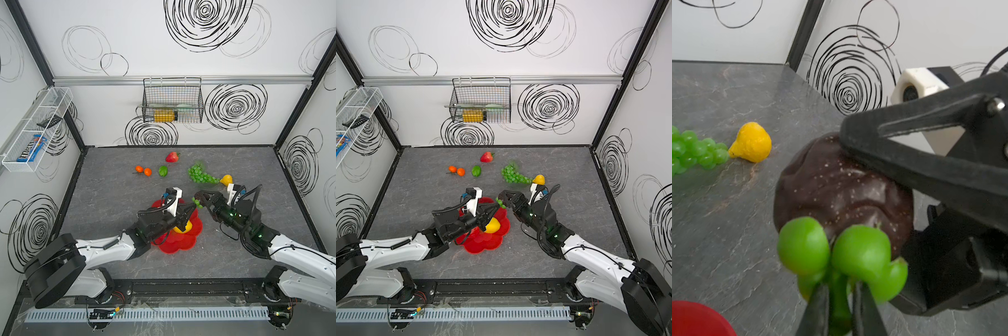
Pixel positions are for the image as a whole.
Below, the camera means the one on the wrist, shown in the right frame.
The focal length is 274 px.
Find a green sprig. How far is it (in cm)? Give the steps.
Position in the image: (860, 254)
Endpoints: (799, 290), (881, 230)
Apparent size = √((881 − 799)² + (290 − 230)²) = 102 px
Actual size ≈ 3.4 cm
Distance = focal length × actual size / apparent size = 274 × 3.4 / 102 = 9.1 cm
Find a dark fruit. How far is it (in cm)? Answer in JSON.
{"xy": [834, 186], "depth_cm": 10.1}
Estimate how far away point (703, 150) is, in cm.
33.2
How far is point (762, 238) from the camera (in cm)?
33.4
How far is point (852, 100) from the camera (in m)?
0.762
